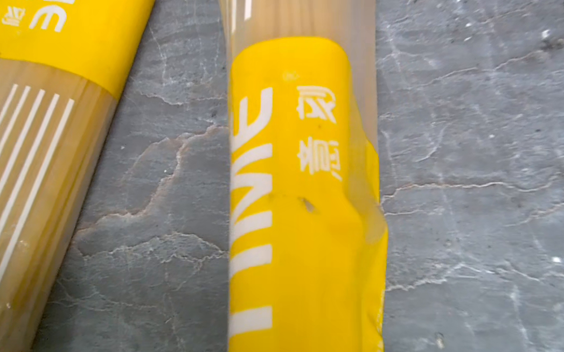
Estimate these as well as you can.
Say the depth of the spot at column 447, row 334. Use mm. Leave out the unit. 124
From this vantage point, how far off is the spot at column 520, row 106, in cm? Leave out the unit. 15.2
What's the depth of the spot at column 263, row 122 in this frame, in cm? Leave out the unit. 8.5
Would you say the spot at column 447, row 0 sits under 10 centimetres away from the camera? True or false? False.
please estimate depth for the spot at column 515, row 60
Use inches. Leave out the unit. 6.3
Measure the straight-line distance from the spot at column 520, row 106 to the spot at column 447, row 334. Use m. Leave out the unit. 0.096
